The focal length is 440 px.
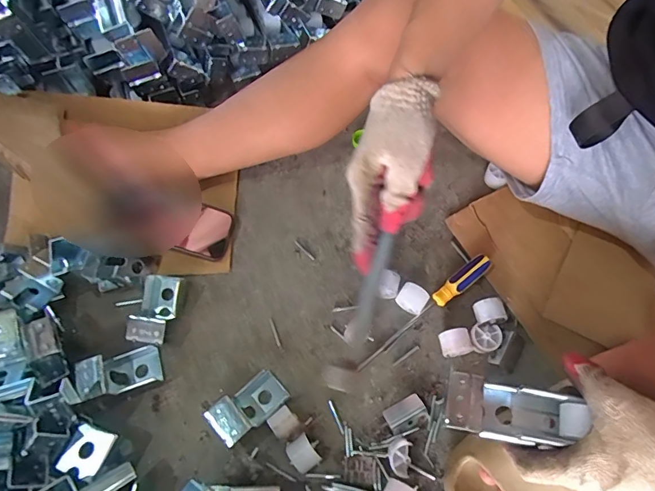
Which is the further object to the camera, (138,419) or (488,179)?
(488,179)

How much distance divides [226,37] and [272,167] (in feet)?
0.620

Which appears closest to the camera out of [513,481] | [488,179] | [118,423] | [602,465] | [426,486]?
[602,465]

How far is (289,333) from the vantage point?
1.781 feet

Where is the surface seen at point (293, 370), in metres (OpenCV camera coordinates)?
(-0.040, 0.147, 0.523)

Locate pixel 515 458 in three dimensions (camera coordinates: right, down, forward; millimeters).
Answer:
(157, 178, 355)

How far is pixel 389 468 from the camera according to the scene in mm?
465

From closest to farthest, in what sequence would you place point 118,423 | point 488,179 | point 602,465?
1. point 602,465
2. point 118,423
3. point 488,179

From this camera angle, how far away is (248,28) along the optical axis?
665 millimetres

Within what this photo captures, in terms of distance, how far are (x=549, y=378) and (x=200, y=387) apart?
0.402 m

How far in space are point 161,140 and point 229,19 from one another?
19.2cm

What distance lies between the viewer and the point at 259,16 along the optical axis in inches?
26.99

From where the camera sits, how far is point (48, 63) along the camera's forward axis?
683mm

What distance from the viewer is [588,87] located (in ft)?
1.446

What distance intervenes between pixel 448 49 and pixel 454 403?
30.8cm

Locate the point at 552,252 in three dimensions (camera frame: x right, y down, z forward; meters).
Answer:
(0.289, 0.008, 0.543)

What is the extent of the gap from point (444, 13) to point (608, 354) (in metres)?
0.366

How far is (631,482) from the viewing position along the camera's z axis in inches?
11.46

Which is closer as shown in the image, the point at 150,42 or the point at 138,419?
the point at 138,419

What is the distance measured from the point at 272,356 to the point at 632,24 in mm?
517

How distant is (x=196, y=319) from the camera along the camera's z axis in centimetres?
56.0

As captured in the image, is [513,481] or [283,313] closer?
[513,481]

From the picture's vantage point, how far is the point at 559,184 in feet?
1.567
